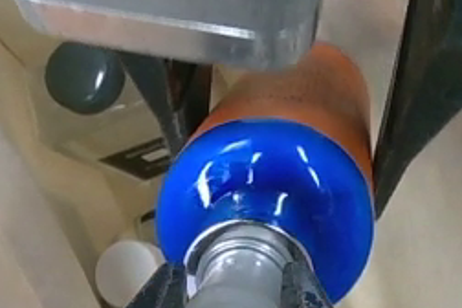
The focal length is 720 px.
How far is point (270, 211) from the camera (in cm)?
16.6
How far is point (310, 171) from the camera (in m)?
0.173
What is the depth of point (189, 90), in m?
0.211
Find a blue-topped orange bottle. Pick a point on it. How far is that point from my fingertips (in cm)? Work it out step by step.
Where the fingertips would meet: pixel (237, 278), depth ≈ 14.8 cm
Blue-topped orange bottle: pixel (270, 187), depth ≈ 17.4 cm
Forward = object depth - fingertip depth = 17.4 - 14.8 = 2.6 cm
Right of the fingertips ≈ 0.7 cm
Down from the fingertips ≈ -1.8 cm
Total distance = √(forward² + right² + down²) = √(2.6² + 0.7² + (-1.8)²) = 3.2 cm
